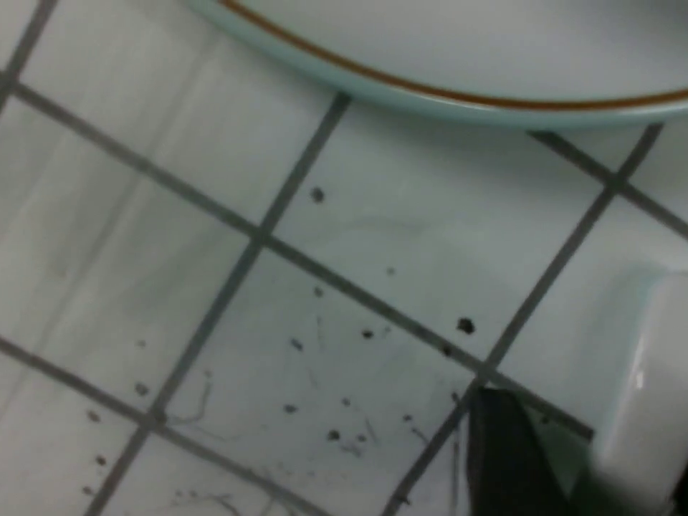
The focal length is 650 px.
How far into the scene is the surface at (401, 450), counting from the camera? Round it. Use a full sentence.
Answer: The distance between the camera and the surface at (401, 450) comes out to 13 centimeters.
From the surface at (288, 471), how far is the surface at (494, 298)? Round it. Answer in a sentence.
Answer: The vector from the surface at (288, 471) to the surface at (494, 298) has a length of 5 centimeters.
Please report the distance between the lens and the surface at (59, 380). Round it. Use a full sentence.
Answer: The distance between the camera and the surface at (59, 380) comes out to 12 centimeters.
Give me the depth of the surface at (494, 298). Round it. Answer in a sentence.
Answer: The estimated depth of the surface at (494, 298) from the camera is 12 centimeters.
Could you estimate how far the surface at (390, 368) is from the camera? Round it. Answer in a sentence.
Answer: The range from the camera to the surface at (390, 368) is 12 centimeters.
